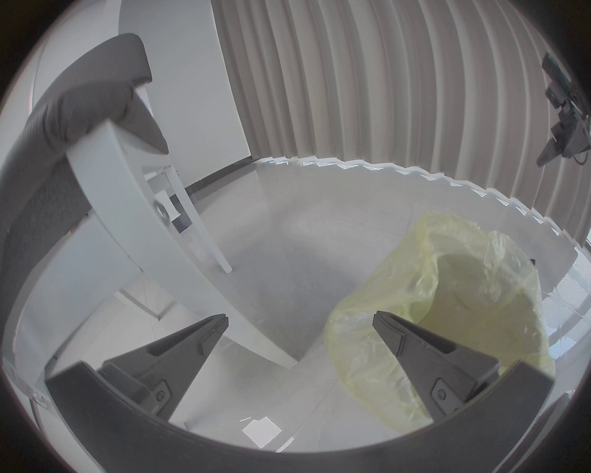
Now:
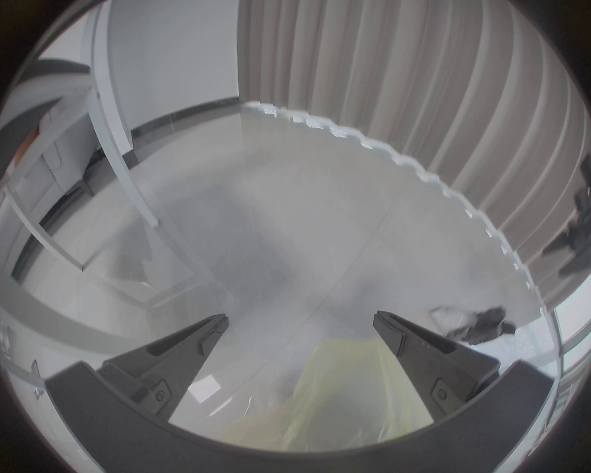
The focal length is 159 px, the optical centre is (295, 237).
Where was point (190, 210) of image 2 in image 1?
[257, 255]
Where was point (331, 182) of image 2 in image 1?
[359, 208]
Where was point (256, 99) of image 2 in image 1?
[268, 155]
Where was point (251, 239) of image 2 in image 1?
[316, 264]
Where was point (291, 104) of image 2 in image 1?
[300, 152]
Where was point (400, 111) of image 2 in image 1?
[391, 130]
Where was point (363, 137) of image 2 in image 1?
[367, 163]
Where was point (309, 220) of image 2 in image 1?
[353, 240]
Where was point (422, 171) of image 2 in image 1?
[426, 173]
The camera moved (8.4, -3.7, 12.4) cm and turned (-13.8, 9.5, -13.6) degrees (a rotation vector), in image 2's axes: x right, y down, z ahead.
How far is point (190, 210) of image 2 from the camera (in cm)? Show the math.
In image 1: (257, 255)
Lens distortion: too large to triangulate
Estimated depth ≈ 43.1 cm
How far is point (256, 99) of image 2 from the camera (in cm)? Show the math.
In image 1: (268, 155)
Lens distortion: too large to triangulate
Estimated depth ≈ 124.7 cm
